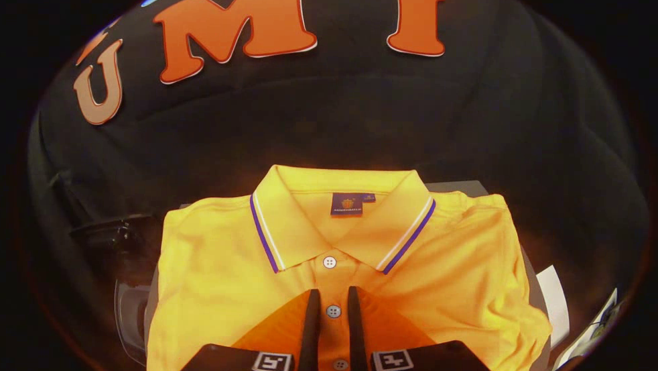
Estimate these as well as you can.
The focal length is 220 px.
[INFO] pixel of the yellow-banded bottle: Not in this picture
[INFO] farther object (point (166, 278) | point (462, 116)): Point (462, 116)
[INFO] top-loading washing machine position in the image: Not visible
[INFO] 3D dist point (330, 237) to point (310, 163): 47.4 centimetres
